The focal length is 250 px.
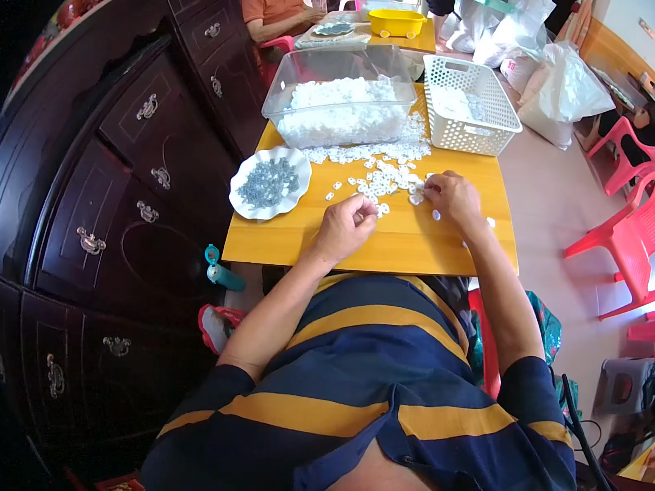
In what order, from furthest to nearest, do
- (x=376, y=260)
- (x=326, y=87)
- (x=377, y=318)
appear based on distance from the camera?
(x=326, y=87) > (x=376, y=260) > (x=377, y=318)

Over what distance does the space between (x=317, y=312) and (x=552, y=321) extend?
696 millimetres

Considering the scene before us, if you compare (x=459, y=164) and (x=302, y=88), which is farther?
(x=302, y=88)

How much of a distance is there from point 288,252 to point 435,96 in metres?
0.577

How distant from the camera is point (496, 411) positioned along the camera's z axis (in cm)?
18.4

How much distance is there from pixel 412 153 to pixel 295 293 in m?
0.381

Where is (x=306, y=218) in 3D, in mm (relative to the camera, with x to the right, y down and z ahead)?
(-42, -52, 492)

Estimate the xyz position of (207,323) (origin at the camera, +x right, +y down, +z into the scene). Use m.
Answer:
(-0.412, 0.255, 0.757)

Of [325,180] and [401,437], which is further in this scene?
[325,180]

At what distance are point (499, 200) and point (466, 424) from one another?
0.458 metres

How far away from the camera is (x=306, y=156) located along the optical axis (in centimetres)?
54.0

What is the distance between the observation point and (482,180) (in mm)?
461

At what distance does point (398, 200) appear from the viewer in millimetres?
474

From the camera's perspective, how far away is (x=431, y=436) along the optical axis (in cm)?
16.2

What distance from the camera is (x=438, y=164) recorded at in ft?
1.608

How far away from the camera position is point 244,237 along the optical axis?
50.2 cm

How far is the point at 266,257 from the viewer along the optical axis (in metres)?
0.478

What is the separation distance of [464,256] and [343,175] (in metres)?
0.296

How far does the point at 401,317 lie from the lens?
1.054 ft

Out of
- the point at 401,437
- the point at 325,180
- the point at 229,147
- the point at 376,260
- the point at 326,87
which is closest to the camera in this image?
the point at 401,437

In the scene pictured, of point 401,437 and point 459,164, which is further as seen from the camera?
point 459,164

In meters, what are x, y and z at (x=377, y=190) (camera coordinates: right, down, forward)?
(0.098, -0.110, 0.488)

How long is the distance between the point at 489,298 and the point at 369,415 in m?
0.265
